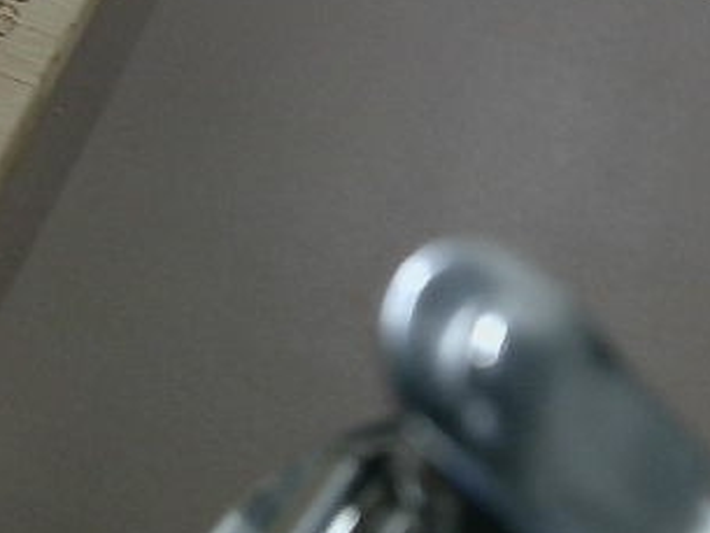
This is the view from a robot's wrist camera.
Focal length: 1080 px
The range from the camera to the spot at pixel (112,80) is 16.2 in.
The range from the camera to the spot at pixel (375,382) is 15.1 in.
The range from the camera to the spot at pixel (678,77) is 18.4 in.
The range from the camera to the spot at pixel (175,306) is 15.0 in.
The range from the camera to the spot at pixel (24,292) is 14.6 in.
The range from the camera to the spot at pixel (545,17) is 18.4 in.
